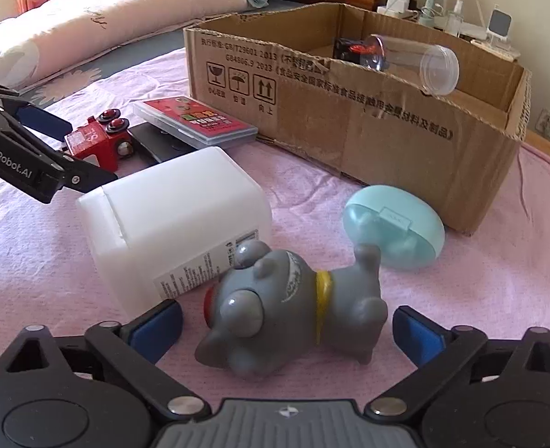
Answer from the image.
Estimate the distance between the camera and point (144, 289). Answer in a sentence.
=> It's about 0.135 m away.
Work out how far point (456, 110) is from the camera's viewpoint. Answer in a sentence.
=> It's about 0.150 m away.
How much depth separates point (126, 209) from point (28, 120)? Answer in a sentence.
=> Point (28, 120) is farther by 0.076 m.
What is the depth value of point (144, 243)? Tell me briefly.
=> 0.133 m or so.
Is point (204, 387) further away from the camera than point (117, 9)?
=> no
